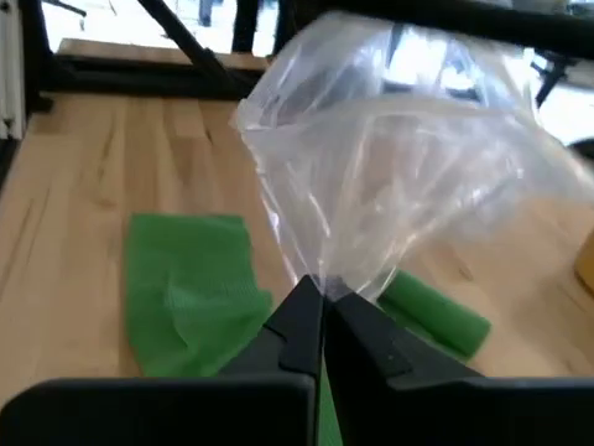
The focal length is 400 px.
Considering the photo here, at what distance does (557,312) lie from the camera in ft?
1.162

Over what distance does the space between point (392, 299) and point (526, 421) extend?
289mm

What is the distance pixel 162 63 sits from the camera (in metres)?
0.527

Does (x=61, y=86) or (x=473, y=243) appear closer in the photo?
(x=473, y=243)

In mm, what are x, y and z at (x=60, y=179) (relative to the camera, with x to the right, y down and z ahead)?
(-211, -39, 347)

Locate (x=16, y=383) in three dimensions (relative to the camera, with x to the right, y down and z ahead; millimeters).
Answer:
(-157, 90, 217)

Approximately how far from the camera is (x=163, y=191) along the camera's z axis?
0.364 metres

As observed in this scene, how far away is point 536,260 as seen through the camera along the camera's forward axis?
40.5 cm

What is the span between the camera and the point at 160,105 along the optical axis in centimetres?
47.9

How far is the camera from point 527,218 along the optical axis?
0.461 m

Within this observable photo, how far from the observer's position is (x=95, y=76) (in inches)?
18.73

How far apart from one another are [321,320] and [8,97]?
44.9cm

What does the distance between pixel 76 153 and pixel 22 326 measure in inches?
7.73

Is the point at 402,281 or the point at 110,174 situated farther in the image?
the point at 110,174

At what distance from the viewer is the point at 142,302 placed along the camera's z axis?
0.265 meters

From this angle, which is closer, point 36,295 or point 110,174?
point 36,295

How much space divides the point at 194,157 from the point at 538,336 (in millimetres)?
354

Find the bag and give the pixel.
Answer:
[344,211]
